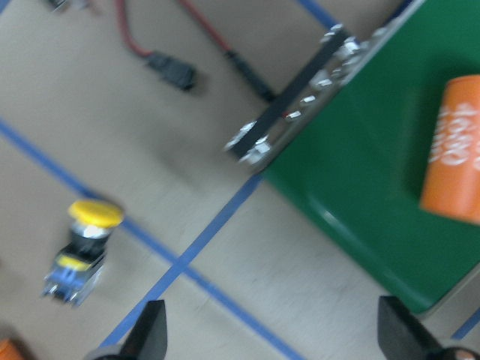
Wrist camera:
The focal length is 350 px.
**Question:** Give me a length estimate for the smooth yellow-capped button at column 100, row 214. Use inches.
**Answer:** 1.6

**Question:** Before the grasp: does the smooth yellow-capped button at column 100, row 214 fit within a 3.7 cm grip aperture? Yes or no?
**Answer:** Yes

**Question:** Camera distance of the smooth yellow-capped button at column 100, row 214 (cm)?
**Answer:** 27.4

